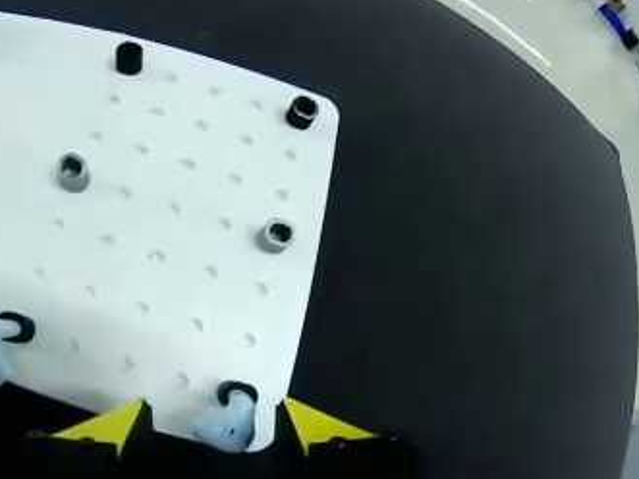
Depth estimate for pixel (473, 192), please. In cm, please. 23.0cm.
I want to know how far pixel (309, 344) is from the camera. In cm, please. 15.9cm.
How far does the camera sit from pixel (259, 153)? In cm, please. 16.9cm.
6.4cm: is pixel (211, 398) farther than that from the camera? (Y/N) Y.
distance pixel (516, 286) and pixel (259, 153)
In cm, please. 16.8cm.
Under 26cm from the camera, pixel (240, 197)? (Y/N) Y.
